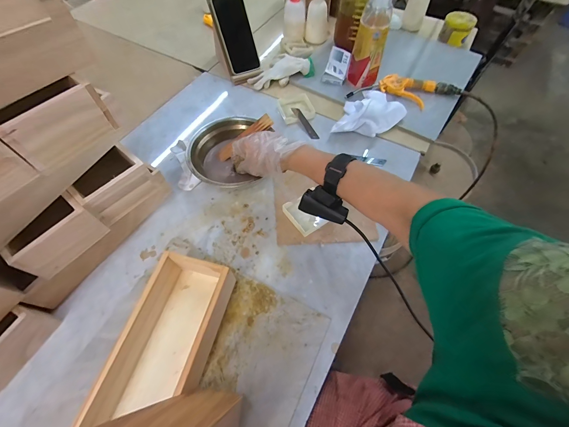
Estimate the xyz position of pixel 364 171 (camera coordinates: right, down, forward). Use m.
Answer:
(0.100, -0.052, 0.328)

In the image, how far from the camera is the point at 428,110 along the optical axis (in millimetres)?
632

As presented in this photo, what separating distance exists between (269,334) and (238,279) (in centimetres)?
9.7

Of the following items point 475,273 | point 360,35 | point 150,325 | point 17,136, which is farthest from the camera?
point 360,35

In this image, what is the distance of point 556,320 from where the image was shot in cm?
16.2

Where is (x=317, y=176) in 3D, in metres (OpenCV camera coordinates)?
(0.046, -0.052, 0.371)

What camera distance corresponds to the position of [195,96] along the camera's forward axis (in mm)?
675

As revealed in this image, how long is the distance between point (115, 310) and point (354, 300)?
37.3 cm

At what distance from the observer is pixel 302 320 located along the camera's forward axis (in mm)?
397

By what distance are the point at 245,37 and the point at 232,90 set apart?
5.32 inches

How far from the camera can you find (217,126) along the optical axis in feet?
1.760

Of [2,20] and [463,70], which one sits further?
[463,70]

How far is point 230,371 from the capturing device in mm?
364

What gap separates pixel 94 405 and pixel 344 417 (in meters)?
0.338

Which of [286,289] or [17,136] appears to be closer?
[17,136]

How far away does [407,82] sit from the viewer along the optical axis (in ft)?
2.125

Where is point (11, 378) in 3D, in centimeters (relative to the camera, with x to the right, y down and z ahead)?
(-37.4, 22.6, 36.3)

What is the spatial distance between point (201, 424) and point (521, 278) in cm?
26.3

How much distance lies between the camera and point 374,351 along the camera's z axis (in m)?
1.001

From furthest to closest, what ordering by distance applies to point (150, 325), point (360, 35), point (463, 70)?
point (463, 70)
point (360, 35)
point (150, 325)

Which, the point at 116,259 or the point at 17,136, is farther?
the point at 116,259

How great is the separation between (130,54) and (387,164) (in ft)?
2.641

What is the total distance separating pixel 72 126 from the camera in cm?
29.9
